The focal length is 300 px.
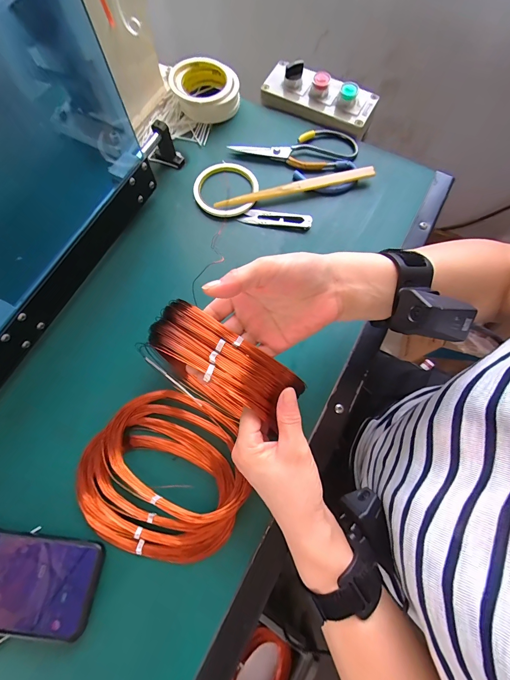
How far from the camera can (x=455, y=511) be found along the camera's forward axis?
0.688 feet

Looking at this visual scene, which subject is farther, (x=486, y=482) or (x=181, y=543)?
(x=181, y=543)

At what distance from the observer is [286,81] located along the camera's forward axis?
1.553 feet

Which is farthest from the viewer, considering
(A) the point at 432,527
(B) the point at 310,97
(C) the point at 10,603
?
(B) the point at 310,97

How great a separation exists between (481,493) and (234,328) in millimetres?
218

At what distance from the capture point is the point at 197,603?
0.299 meters

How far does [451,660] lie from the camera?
0.194 m

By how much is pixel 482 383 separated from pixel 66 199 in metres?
0.518

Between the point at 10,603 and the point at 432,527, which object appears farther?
the point at 10,603

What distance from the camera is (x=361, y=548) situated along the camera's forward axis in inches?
10.06

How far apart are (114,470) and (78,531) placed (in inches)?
3.14

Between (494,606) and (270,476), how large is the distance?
5.76 inches

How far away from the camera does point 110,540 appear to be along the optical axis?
309 mm

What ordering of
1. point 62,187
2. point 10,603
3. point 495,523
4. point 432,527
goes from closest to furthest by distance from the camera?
point 495,523 → point 432,527 → point 10,603 → point 62,187

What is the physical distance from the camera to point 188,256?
44.0 cm

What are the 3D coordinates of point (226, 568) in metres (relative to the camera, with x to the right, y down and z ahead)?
(-0.029, 0.230, 0.304)

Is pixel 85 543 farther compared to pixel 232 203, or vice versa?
pixel 232 203

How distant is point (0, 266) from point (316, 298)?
431 millimetres

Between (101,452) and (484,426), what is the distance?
348mm

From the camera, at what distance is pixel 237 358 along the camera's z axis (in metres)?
0.260

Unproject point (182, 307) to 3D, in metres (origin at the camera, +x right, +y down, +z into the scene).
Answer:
(-0.067, -0.030, 0.276)

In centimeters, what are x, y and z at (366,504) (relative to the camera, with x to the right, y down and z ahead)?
(10.2, 15.0, 27.5)

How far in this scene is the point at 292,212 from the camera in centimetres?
42.4
